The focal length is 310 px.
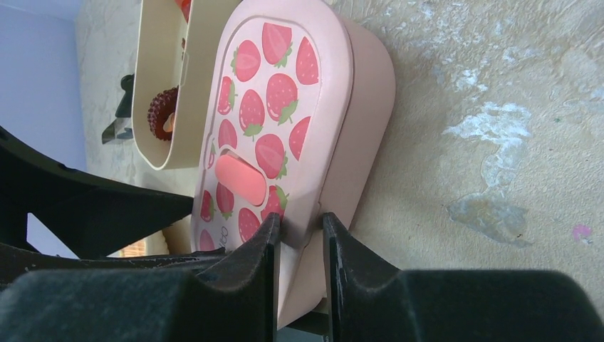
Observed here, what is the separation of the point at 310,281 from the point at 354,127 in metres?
0.082

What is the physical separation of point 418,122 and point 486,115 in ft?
0.098

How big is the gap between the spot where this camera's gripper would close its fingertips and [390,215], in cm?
4.9

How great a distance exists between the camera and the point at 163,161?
28.8cm

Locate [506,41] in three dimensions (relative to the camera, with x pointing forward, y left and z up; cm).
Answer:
(12.4, -8.1, 5.4)

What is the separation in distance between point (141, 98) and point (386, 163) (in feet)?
0.850

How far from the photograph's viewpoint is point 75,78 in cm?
68.0

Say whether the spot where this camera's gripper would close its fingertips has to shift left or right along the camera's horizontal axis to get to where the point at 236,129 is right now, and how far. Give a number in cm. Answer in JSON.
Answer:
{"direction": "left", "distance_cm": 3.7}

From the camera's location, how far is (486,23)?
128 mm

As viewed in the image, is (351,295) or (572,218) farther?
(572,218)

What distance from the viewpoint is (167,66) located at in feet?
1.009

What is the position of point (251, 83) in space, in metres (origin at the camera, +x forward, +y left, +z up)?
(0.157, 0.029, 0.047)

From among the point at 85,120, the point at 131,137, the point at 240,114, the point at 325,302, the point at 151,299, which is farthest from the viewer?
the point at 85,120

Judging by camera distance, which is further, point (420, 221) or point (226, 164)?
point (226, 164)

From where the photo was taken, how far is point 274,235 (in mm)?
115

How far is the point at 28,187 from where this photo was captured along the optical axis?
15.2 cm

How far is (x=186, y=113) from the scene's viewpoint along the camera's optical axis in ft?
0.792

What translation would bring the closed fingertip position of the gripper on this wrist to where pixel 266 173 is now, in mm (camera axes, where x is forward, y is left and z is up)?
(5, 19, 27)

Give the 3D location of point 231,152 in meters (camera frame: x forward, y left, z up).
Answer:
(0.173, 0.042, 0.013)

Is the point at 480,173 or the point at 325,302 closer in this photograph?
the point at 480,173

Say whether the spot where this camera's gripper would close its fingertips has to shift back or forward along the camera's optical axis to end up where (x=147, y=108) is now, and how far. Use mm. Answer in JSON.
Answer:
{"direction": "forward", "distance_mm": 163}

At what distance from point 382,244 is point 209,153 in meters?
0.115

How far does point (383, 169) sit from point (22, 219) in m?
0.188

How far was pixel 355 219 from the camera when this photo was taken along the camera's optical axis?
0.180 meters

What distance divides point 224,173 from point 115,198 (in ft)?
0.218

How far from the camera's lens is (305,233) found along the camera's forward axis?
139mm

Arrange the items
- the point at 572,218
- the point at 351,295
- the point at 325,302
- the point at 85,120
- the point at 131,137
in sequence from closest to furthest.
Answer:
the point at 351,295, the point at 572,218, the point at 325,302, the point at 131,137, the point at 85,120
